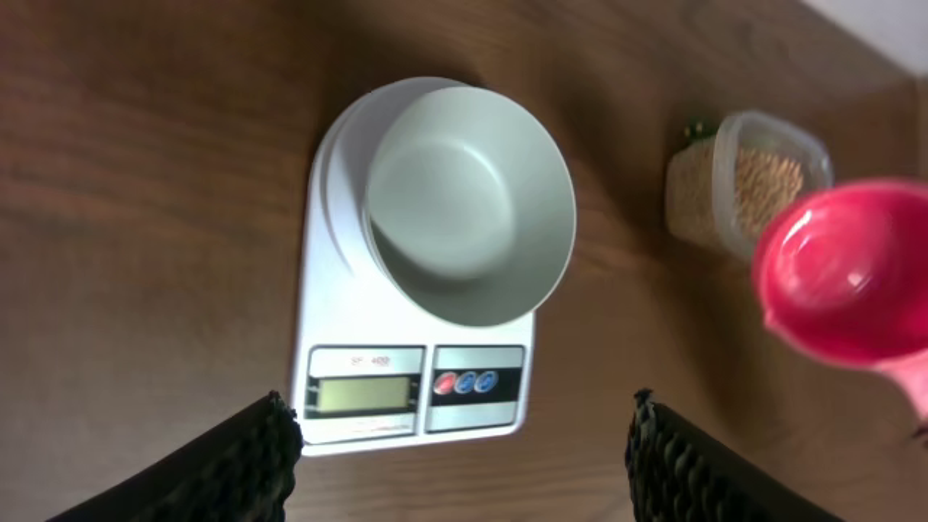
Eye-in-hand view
Horizontally in the frame, is the red button to the right or left of the hand?

Left.

Toward which side of the photo does the white scale at <411, 379> have to be moved to sit in line with the gripper?

Right.

In the frame, are the gripper jaws left or right of the display?

Right.

